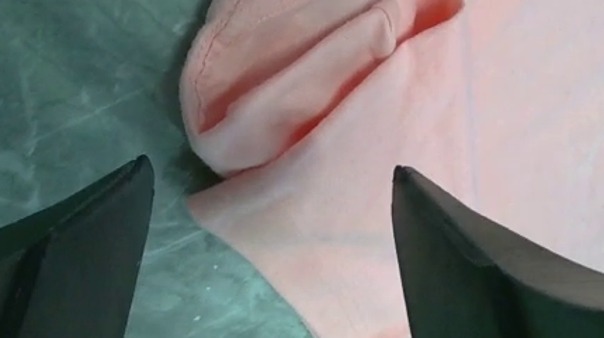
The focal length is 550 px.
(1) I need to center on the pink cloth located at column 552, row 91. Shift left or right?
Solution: For the pink cloth located at column 552, row 91, it's right.
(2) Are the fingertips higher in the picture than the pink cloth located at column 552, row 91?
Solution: No.
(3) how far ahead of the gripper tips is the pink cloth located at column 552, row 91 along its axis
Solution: Something like 12.5 cm.
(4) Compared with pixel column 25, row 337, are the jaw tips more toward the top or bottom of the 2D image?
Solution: The jaw tips are closer to the top edge than pixel column 25, row 337.
